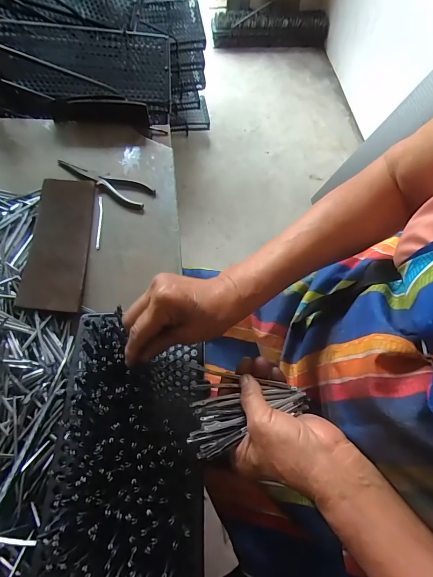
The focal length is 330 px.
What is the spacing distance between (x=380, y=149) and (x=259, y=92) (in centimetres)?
76.1

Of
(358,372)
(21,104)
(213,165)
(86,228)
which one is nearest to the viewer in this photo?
(358,372)

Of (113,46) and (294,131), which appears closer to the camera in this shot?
(113,46)

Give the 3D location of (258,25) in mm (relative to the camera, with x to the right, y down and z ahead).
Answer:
(217, -1346, 1707)

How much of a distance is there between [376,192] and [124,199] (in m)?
0.406

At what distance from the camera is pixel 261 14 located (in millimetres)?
1686

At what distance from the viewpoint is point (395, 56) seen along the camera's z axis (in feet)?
4.499

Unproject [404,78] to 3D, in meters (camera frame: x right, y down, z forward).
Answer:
(0.786, -0.880, 1.396)

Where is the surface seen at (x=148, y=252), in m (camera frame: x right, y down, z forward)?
(-0.109, -0.058, 0.537)

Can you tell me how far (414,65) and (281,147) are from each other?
0.597 metres

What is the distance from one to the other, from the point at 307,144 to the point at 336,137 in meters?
0.138

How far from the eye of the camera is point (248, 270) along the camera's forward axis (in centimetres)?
34.1

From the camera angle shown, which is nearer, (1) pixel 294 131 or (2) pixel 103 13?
(2) pixel 103 13

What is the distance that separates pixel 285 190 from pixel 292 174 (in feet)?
0.296

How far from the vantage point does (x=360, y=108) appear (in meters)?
1.673

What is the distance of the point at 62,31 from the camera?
2.255ft

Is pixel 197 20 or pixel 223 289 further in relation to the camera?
pixel 197 20

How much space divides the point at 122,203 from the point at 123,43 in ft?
1.268

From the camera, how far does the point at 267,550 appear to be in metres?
0.393

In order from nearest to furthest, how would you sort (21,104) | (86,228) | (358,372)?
(358,372) < (86,228) < (21,104)

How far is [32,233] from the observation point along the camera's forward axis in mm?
529

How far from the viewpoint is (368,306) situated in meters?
0.304

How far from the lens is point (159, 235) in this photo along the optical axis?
0.553 meters
